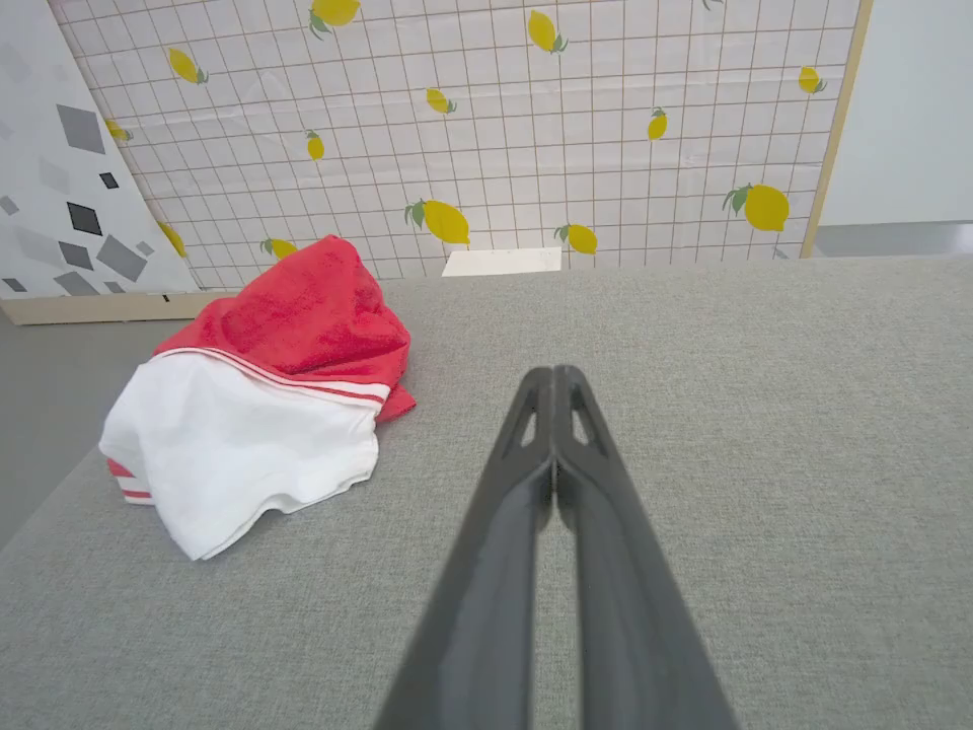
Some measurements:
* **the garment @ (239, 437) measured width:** 184 mm
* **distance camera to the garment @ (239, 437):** 257 mm
